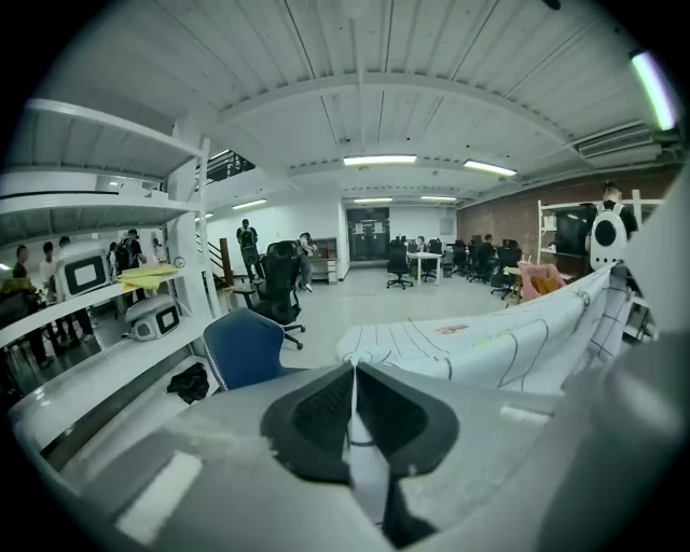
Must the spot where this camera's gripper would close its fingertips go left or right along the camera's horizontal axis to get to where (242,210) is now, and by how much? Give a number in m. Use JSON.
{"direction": "left", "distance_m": 3.155}

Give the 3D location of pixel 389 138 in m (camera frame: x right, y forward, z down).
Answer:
(0.727, 2.336, -2.541)

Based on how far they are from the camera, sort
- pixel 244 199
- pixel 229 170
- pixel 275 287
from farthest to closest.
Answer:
1. pixel 244 199
2. pixel 229 170
3. pixel 275 287

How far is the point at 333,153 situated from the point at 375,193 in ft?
6.794

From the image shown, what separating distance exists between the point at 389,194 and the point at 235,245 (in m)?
4.858

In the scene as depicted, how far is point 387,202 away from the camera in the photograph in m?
4.703

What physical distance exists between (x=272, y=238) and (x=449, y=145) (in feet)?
15.534

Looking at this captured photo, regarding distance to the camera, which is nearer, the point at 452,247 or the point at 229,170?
the point at 229,170

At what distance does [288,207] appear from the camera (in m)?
4.037

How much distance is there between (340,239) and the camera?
417.6 cm

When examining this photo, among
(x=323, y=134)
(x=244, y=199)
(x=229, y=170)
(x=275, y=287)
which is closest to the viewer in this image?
(x=275, y=287)

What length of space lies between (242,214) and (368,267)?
4219 mm

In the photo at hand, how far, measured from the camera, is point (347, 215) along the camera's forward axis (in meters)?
4.886

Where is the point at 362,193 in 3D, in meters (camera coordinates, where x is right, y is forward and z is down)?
(0.412, 4.608, -2.630)

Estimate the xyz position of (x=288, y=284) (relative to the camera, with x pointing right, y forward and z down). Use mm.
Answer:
(-574, 1477, 44)

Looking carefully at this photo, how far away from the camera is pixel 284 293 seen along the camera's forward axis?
56.94 inches

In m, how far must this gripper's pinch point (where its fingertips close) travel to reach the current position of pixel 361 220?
5.164

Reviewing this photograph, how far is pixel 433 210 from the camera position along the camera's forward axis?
466.8 cm

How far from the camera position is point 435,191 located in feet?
14.345

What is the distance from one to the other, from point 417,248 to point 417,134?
9.227 feet

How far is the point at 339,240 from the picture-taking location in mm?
4158

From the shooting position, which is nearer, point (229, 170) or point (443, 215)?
point (229, 170)

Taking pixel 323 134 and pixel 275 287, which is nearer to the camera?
pixel 275 287

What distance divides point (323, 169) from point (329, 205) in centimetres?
94.2

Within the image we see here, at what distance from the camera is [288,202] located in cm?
401.3

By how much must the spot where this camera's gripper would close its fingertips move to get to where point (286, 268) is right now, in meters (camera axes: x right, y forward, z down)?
(-0.593, 1.338, -0.151)
